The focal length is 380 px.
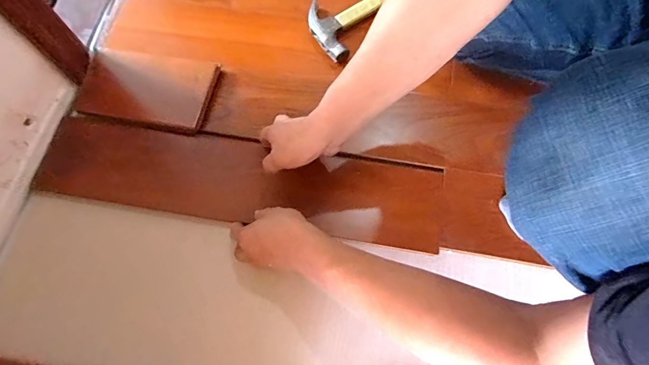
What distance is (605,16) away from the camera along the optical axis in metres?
0.46

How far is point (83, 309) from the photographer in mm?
570

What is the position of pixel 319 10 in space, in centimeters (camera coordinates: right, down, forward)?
(-0.8, -31.4, 69.4)

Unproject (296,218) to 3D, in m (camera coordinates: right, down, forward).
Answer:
(-0.033, 0.043, 0.454)

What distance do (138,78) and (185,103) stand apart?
94 millimetres

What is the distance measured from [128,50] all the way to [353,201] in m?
0.47

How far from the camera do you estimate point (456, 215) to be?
0.56 m

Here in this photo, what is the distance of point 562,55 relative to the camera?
50.3cm

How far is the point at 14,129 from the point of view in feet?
1.81

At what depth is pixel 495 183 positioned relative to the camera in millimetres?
576

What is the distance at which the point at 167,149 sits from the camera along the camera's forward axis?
60.4cm

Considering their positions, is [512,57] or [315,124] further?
[512,57]

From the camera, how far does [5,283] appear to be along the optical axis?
56.5 cm

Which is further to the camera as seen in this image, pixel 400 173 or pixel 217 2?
pixel 217 2

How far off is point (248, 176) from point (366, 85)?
0.25 m

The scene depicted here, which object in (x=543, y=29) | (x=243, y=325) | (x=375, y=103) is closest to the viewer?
(x=375, y=103)

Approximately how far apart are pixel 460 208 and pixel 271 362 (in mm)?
351

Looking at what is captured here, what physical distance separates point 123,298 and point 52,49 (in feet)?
1.34

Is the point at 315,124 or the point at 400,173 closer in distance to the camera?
the point at 315,124

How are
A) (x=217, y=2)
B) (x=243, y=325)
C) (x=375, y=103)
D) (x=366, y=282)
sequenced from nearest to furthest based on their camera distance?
1. (x=366, y=282)
2. (x=375, y=103)
3. (x=243, y=325)
4. (x=217, y=2)

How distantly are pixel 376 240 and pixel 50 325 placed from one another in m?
0.49

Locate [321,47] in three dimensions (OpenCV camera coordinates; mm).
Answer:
(-5, -234, 659)

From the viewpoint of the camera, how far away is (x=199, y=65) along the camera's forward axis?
65.2cm
